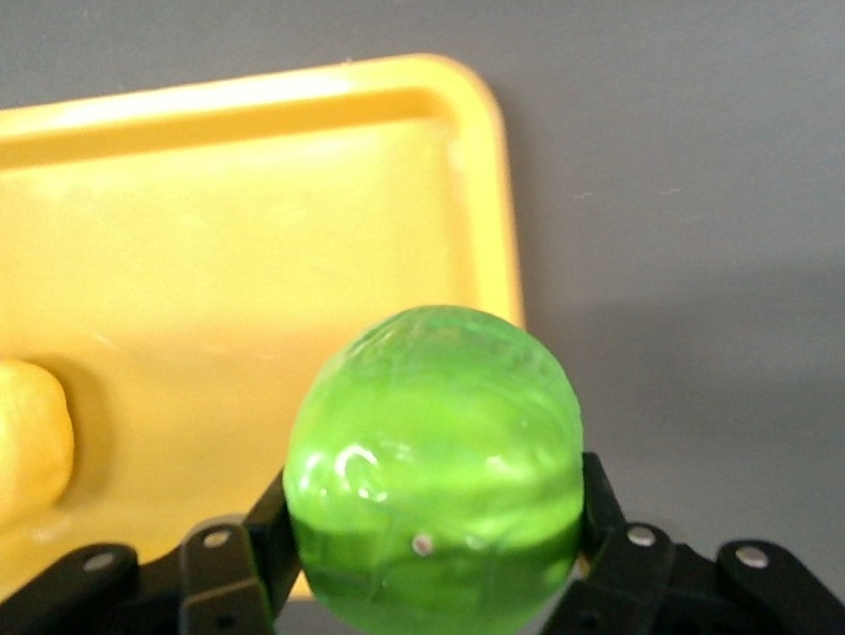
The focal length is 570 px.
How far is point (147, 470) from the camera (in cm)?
32.0
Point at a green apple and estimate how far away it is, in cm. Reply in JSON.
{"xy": [433, 470], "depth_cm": 11.0}
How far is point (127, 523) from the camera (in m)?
0.326
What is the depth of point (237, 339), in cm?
30.4
